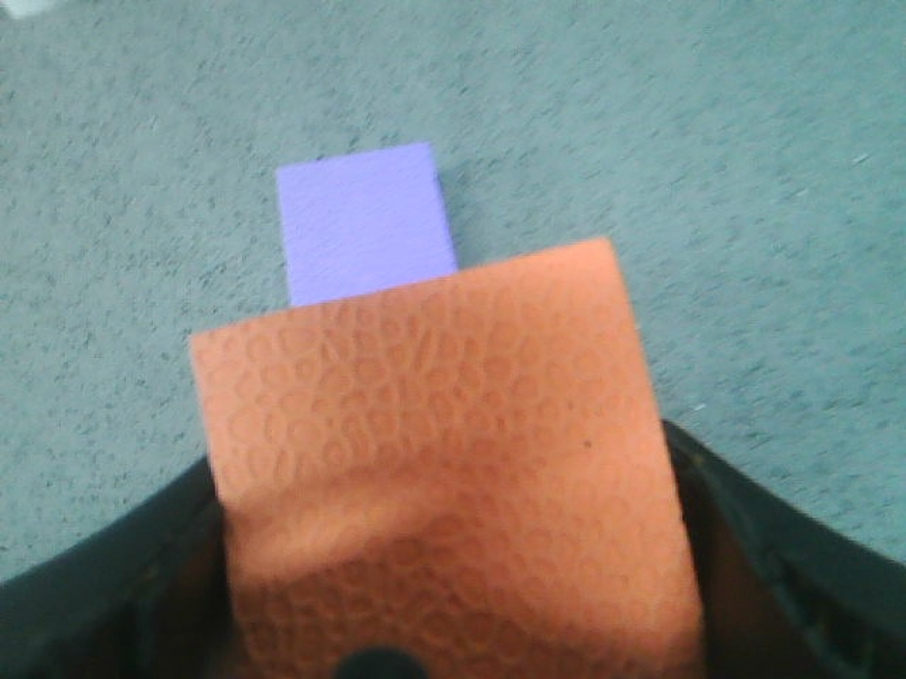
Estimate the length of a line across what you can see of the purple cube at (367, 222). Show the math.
Physical size: about 6.0 cm
Opposite edges: (282, 237), (444, 209)
Size in the image = sqrt((444 - 282)^2 + (237 - 209)^2) = 164 px
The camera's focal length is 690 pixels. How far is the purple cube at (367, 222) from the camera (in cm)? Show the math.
Depth = focal length * physical size / size in the image = 690 * 6.0 / 164 = 25.2 cm
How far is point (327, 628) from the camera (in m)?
0.085
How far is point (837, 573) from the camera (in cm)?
7.1
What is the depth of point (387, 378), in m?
0.091
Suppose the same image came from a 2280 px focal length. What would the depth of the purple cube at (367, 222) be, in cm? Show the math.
Depth = focal length * physical size / size in the image = 2280 * 6.0 / 164 = 83.4 cm
